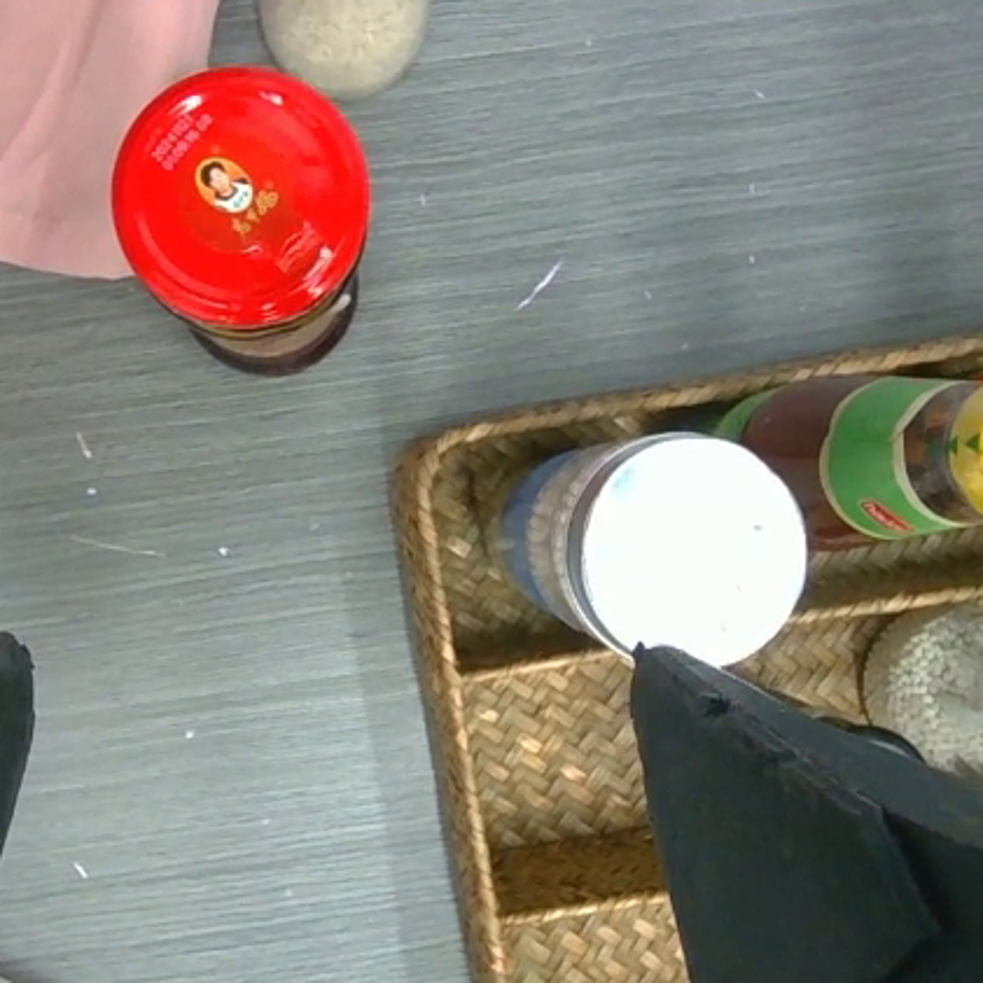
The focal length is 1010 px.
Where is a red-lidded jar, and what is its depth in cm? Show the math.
Position in the image: (239, 173)
Edges: (115, 220), (367, 220)
Span in the image = 367 - 115 = 252 px
True span ≈ 6.4 cm
Depth = focal length × true span / span in the image = 1010 × 6.4 / 252 = 25.7 cm
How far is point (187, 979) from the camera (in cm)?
40.1
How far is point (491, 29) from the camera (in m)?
0.39
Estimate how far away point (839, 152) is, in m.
0.39
